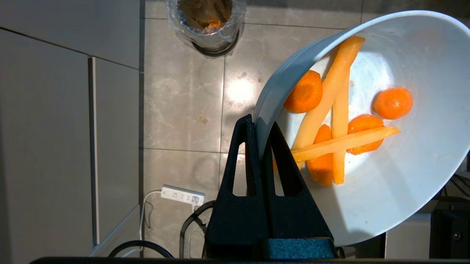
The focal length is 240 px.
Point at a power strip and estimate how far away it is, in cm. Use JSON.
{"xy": [191, 197], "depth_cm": 115.1}
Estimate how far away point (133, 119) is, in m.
0.980
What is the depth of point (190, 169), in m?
1.167
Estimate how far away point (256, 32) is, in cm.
106.8
